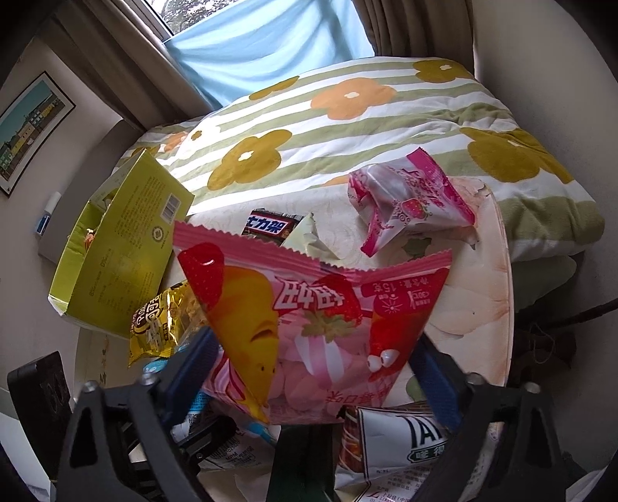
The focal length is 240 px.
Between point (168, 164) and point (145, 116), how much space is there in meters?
0.691

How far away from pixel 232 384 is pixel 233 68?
156.2 centimetres

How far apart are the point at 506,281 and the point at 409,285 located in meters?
0.112

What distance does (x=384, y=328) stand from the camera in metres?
0.079

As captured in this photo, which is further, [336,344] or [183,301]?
[183,301]

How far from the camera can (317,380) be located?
0.075 meters

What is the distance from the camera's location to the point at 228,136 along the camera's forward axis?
0.802 m

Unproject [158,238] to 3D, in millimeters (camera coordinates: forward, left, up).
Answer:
(269, 201, 33)

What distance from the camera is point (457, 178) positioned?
0.631 ft

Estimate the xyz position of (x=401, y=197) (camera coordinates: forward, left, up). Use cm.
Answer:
(15.9, -6.7, 4.8)

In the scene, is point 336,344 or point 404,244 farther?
point 404,244

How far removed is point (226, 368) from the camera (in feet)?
0.292

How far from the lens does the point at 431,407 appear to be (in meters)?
0.070

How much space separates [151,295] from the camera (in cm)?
25.6

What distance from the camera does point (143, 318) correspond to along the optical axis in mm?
186

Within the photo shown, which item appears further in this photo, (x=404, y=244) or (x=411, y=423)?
(x=404, y=244)

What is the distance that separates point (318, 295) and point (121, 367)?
37.2 centimetres

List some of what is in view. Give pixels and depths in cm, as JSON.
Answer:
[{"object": "white bag", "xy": [406, 444], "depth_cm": 6.1}, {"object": "pink strawberry-print snack bag", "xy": [325, 328], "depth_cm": 7.8}, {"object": "small pink wrapper", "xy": [406, 201], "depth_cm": 15.6}, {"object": "floral quilt", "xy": [348, 128], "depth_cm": 57.1}, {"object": "open green carton", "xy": [124, 263], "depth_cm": 21.7}, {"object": "chocolate bar", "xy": [270, 228], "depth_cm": 22.6}]
